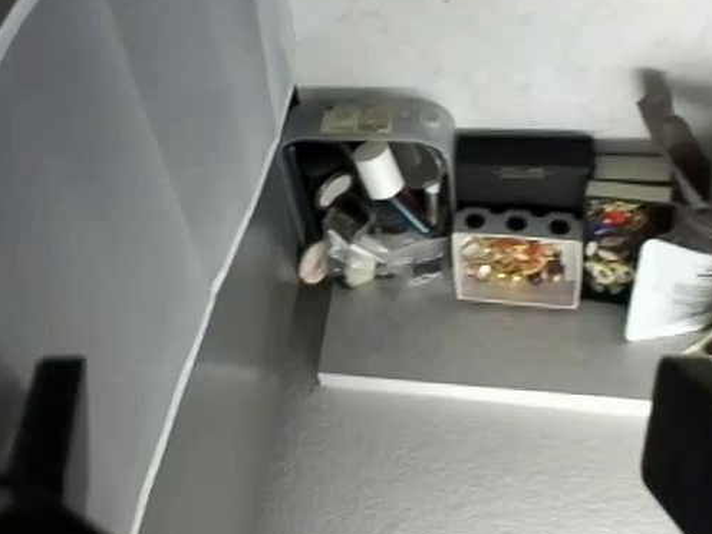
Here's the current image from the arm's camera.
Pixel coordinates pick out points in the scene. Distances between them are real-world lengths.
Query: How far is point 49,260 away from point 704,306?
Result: approx. 606mm
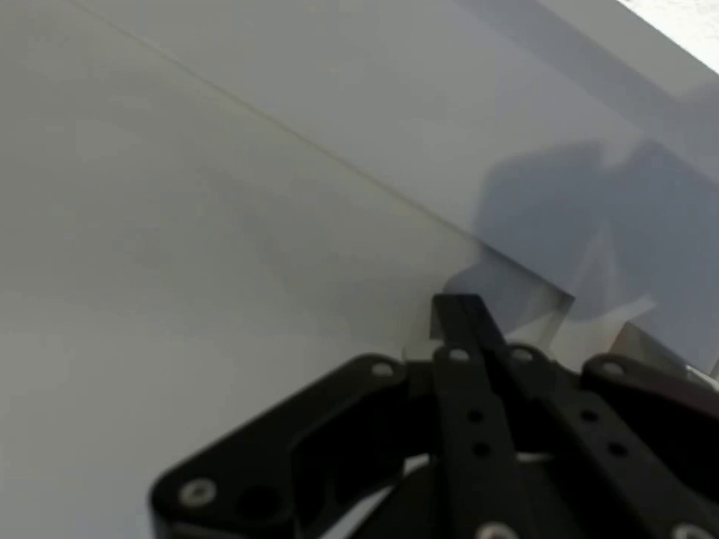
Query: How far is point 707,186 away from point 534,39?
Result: approx. 75mm
